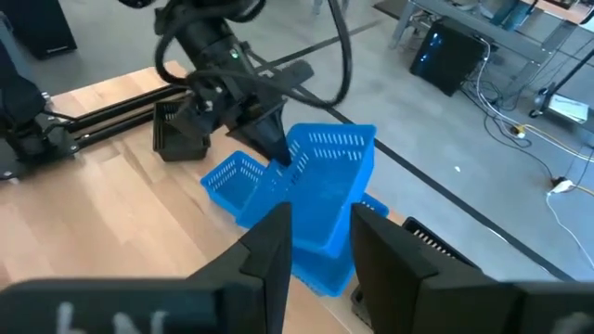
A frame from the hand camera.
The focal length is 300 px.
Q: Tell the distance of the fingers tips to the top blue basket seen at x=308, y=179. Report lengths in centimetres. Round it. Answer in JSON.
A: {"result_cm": 27}
